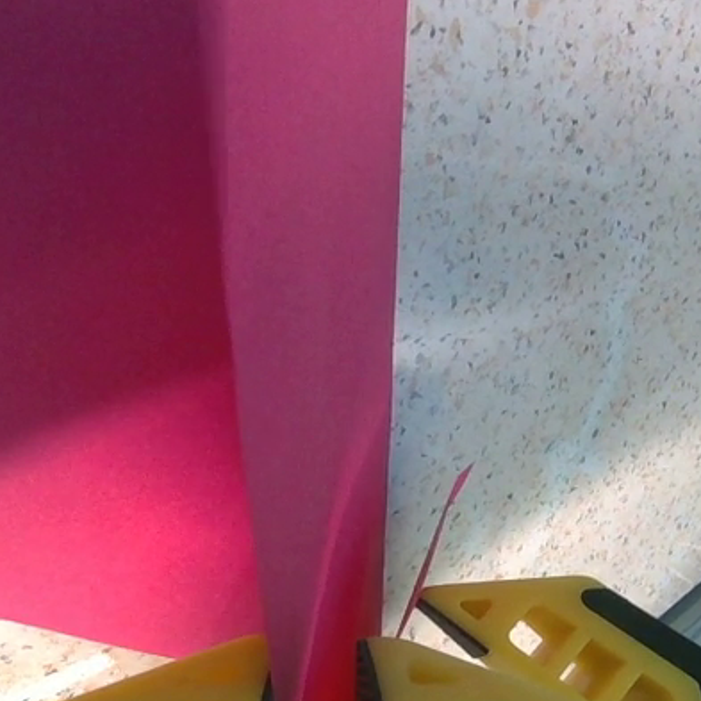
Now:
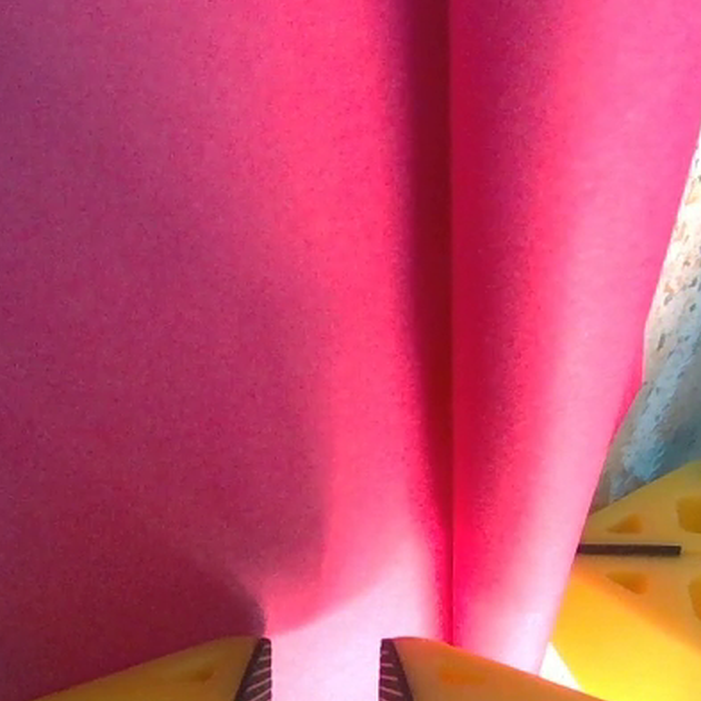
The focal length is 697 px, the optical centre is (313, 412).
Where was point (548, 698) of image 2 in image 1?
on the gripper
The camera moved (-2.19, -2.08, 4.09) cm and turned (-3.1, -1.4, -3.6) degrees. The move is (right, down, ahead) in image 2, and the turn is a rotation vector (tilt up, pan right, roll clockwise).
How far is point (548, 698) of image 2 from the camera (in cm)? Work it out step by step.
Match in image 1: it moves with the camera, so can't triangulate
Depth ≈ 7.0 cm
